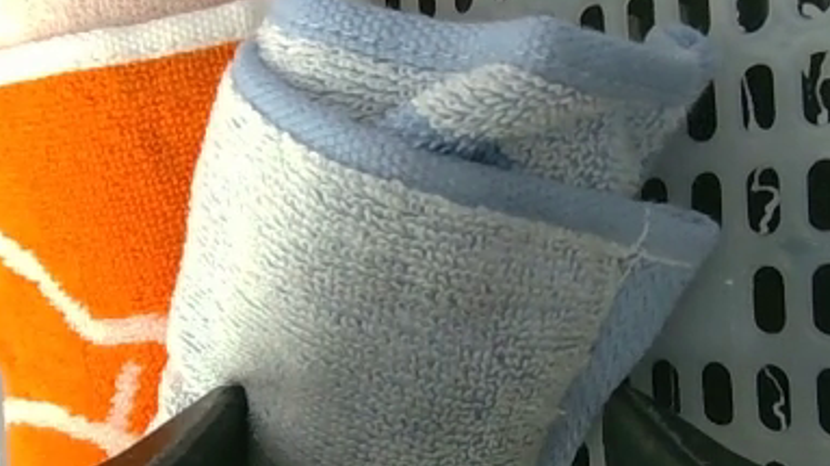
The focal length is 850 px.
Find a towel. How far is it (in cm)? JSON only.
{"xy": [430, 272], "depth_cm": 11.2}
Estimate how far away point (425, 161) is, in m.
0.109
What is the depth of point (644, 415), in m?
0.128
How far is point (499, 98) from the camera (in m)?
0.107
